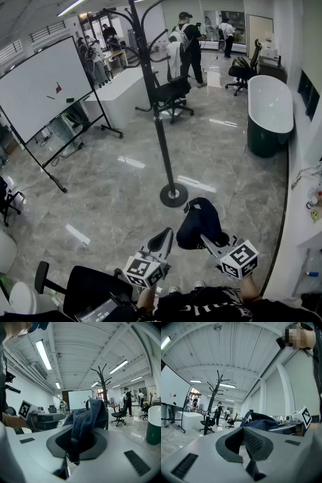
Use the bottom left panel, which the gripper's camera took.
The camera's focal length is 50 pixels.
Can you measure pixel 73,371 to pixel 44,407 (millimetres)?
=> ~3371 millimetres
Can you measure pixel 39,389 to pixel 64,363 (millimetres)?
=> ~2506 millimetres
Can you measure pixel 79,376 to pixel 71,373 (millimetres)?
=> ~662 millimetres
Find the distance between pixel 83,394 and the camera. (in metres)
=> ~2.30 metres
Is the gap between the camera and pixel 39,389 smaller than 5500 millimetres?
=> Yep
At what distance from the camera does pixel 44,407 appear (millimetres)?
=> ~3139 millimetres
